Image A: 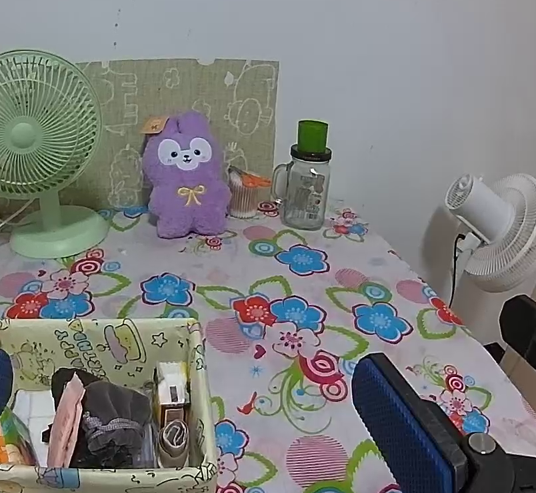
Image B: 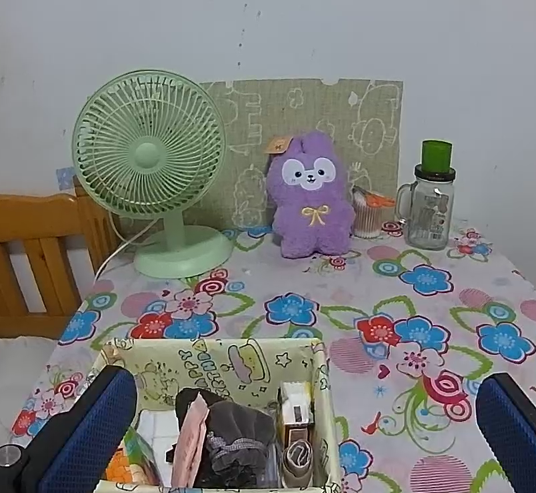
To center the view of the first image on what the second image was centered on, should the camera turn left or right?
left
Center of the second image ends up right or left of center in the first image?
left
